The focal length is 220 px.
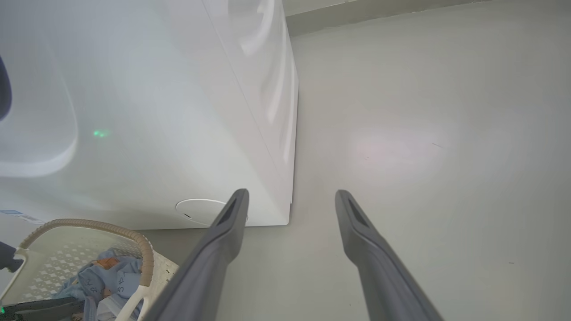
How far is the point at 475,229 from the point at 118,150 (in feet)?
1.60

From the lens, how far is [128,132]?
191 millimetres

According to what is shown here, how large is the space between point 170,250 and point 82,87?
0.36 meters

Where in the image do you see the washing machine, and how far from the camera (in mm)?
[156,112], 169 mm

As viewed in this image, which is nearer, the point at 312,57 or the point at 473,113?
the point at 473,113

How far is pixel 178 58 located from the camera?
0.14 metres

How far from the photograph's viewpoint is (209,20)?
0.17m

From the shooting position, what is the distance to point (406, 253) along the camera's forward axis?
0.33 metres

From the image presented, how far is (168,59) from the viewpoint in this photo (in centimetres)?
13.3

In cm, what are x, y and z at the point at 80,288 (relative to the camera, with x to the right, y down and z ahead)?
(-31.2, 19.6, 31.8)

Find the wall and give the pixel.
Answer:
(357, 13)

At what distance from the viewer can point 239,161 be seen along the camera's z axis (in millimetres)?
218

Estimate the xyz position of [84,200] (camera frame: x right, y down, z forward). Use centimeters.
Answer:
(-31.0, 6.2, 33.0)

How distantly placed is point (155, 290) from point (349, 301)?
0.848 ft

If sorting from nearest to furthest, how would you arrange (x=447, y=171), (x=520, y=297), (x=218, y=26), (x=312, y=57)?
(x=218, y=26) → (x=520, y=297) → (x=447, y=171) → (x=312, y=57)

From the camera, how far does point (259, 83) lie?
0.27 meters

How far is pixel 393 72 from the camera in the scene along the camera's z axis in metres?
0.60

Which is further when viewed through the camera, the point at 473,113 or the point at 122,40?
the point at 473,113

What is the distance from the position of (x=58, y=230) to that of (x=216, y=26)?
0.43 meters
